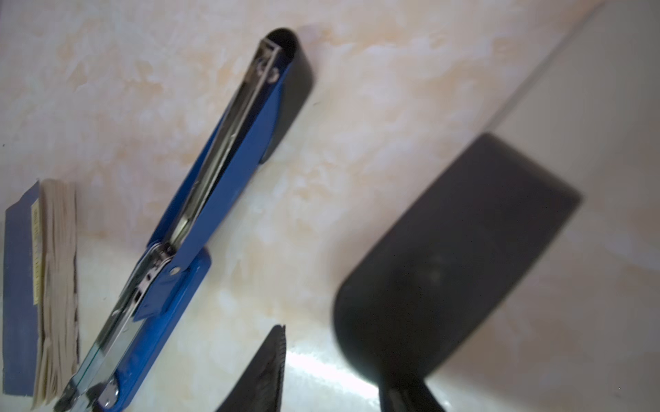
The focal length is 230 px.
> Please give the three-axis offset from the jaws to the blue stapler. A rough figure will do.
3 cm to the left / 8 cm up / 7 cm forward
